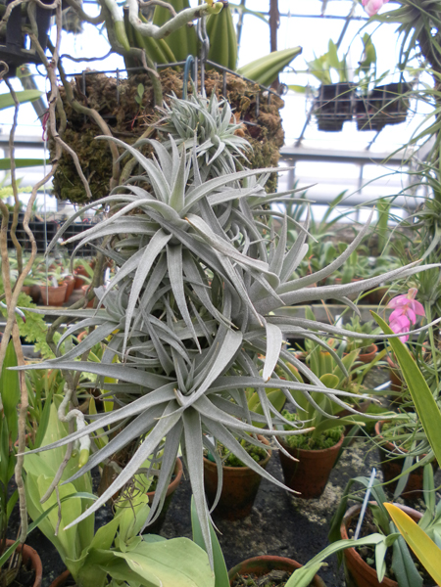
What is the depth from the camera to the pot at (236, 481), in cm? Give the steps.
Edges: (269, 451), (218, 517)
Physical size across the view: about 16.6 cm
Size in the image = sqrt((269 - 218)^2 + (517 - 451)^2) = 83 px
Focal length: about 480 px
Distance from the camera = focal length * physical size / size in the image = 480 * 16.6 / 83 = 96.0 cm
